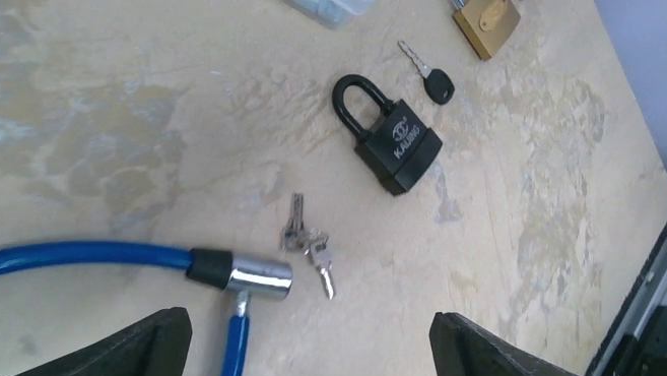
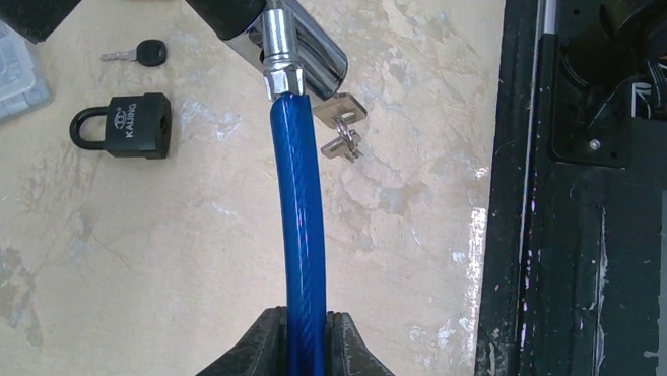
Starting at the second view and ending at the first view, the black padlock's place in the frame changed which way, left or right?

Right.

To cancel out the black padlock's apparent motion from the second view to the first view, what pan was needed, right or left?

Right.

